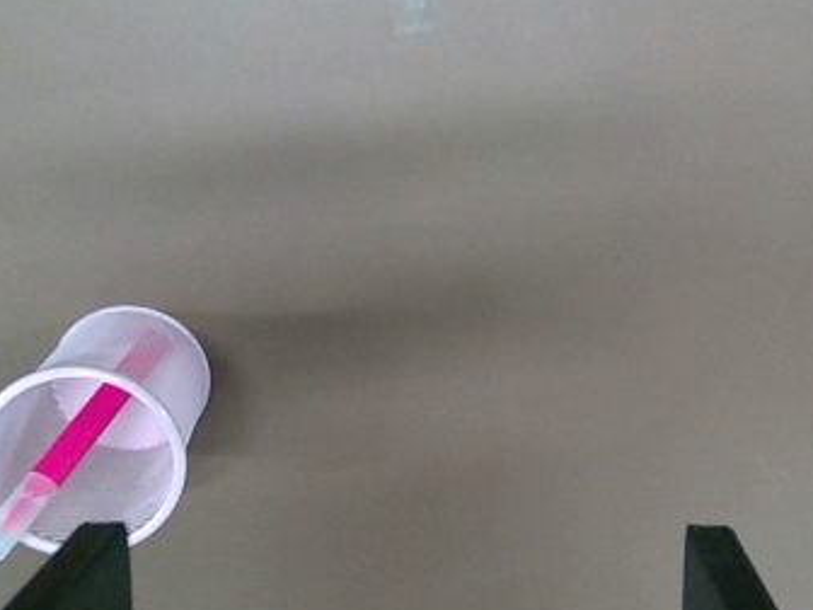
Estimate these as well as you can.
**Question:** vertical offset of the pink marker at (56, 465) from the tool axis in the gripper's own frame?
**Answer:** Move the gripper 3.2 in down.

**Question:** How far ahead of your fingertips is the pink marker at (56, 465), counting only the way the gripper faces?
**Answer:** Approximately 9.7 in.

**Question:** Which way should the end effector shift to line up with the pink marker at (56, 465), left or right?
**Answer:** Hmm, left.

